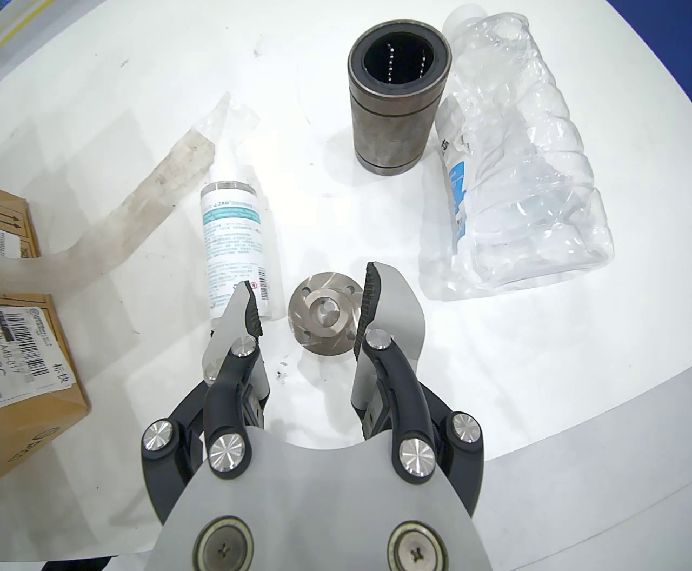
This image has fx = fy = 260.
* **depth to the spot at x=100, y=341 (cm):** 23
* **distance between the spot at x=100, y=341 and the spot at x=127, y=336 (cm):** 3
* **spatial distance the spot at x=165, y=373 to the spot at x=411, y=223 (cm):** 22
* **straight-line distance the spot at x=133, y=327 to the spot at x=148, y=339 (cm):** 2
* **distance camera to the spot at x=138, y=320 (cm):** 22
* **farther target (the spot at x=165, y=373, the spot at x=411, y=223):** spot at x=165, y=373
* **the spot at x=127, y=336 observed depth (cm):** 22
